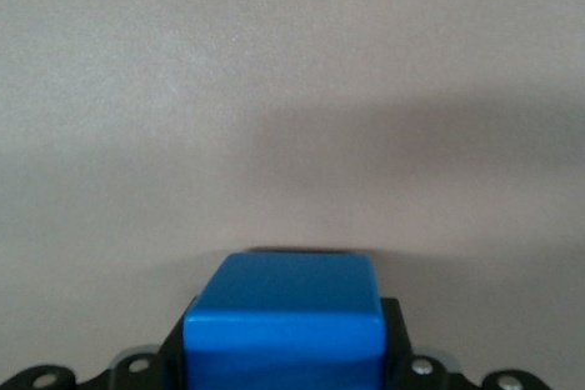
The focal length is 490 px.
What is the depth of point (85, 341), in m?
0.180
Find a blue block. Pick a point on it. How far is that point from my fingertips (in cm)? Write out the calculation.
Where the fingertips would meet: pixel (298, 324), depth ≈ 16.4 cm
Blue block: pixel (284, 330), depth ≈ 12.1 cm
Forward = object depth - fingertip depth = 12.1 - 16.4 = -4.3 cm
Right of the fingertips ≈ -0.1 cm
Down from the fingertips ≈ -1.4 cm
Distance = √(forward² + right² + down²) = √((-4.3)² + (-0.1)² + (-1.4)²) = 4.5 cm
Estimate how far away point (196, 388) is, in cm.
12.3
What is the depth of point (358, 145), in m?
0.166
